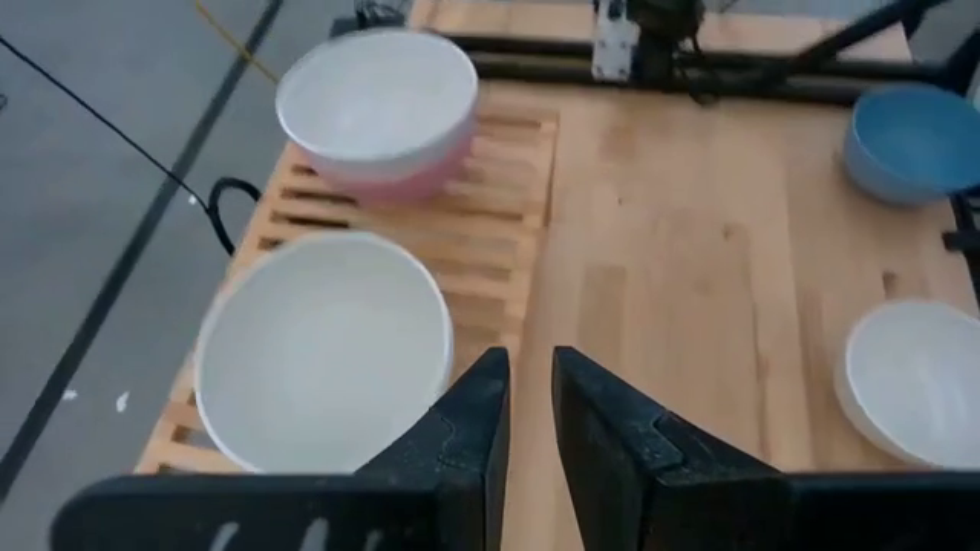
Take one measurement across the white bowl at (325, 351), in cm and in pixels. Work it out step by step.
True size ≈ 15.0 cm
Edges: (213, 438), (428, 273)
Size in the image = sqrt((428 - 213)^2 + (438 - 273)^2) = 271 px
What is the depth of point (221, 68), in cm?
205.2
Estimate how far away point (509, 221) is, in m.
0.42
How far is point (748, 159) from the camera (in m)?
0.64
